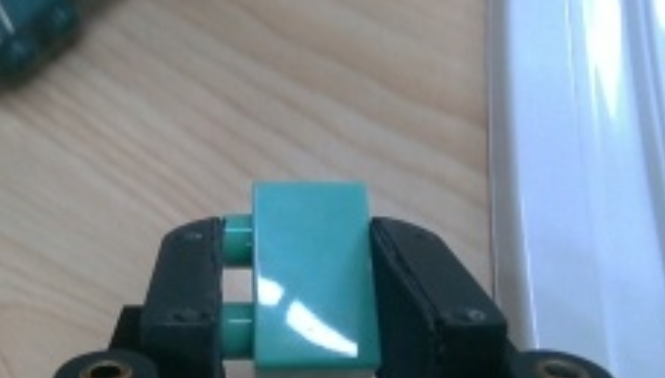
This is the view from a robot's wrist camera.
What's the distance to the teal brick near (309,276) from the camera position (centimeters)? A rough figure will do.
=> 10 cm.
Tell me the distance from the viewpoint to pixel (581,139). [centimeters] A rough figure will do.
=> 17 cm.
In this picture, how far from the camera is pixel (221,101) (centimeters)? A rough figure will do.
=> 18 cm.
